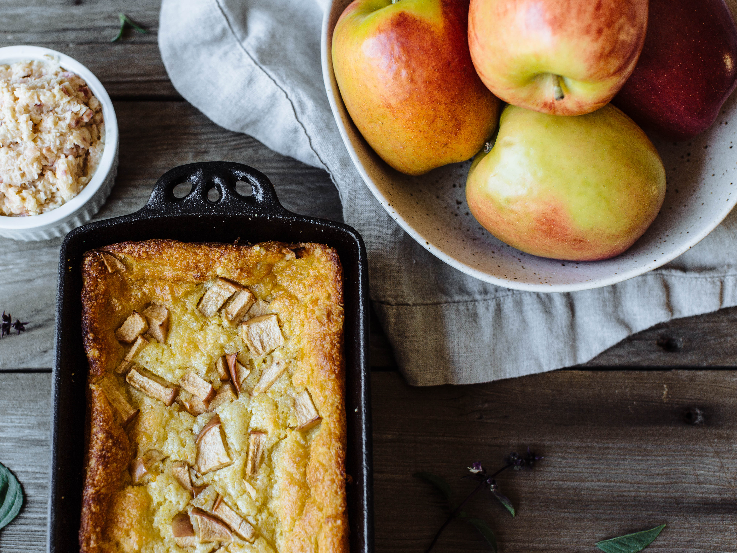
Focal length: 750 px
> Whats the length of the chopped apple piece on cake at <211, 447>
Give it in millimeters. Answer in JSON.
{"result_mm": 24}
> Would the yellow-green apple at <567, 183> make it through a 200 mm-wide passage? Answer in JSON.
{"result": true}
> How wide do my fingers need to spread to hold the chopped apple piece on cake at <211, 447>? Give it in millimeters. Answer in JSON.
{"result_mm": 13}
> How far is the yellow-green apple at <567, 183> from where the picture was taken? Give it in millimeters. Answer in JSON.
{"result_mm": 297}
